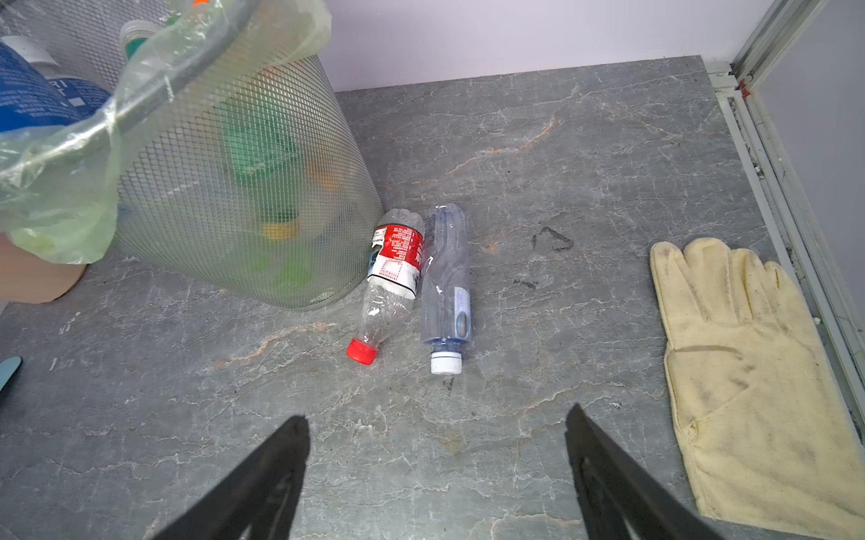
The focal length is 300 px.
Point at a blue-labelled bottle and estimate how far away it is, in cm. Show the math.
Position in the image: (446, 300)
Opposite edges: (446, 204), (446, 374)
Apparent size = 374 − 204 = 170 px
Real size ≈ 18.1 cm
Distance from the camera = focal length × real size / apparent size = 300 × 18.1 / 170 = 31.9 cm
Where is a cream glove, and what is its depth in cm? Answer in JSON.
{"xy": [770, 447], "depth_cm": 26.5}
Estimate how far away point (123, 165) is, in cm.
14.8
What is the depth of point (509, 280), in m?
0.371
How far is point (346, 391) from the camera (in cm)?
35.3
